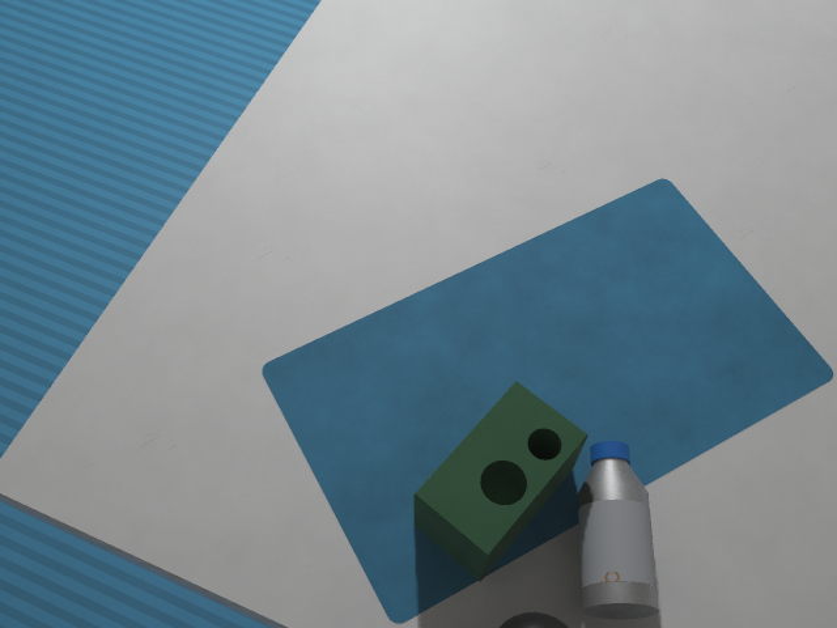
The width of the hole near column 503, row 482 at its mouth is 3 cm.
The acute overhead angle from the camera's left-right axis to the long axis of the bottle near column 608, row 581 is 88°.
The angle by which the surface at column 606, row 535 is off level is 27°.
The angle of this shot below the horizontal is 60°.
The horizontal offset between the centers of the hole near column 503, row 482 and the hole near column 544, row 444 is 4 cm.
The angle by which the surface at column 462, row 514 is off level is 0°.
